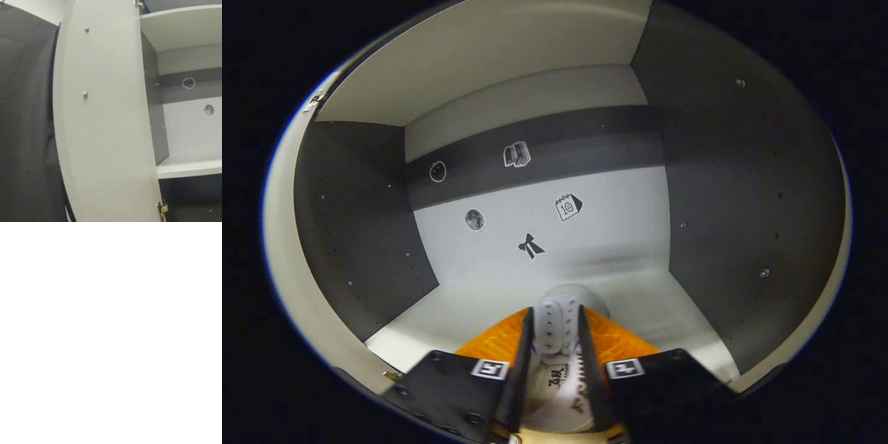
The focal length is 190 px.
Measured from the camera, the cabinet at (214, 31) is fifty-eight centimetres away.
Measured from the camera, the spot at pixel (141, 150) is thirty-eight centimetres away.
Measured from the camera, the spot at pixel (121, 218) is twenty-four centimetres away.
Measured from the camera, the spot at pixel (131, 23) is forty-seven centimetres away.
Measured from the camera, the spot at pixel (127, 111) is thirty-five centimetres away.
Measured from the camera, the spot at pixel (217, 10) is forty-five centimetres away.
The vector from the spot at pixel (217, 10) to the cabinet at (214, 31) has a length of fourteen centimetres.
Of the spot at pixel (170, 157) and the spot at pixel (134, 156), the one with the larger depth is the spot at pixel (170, 157).
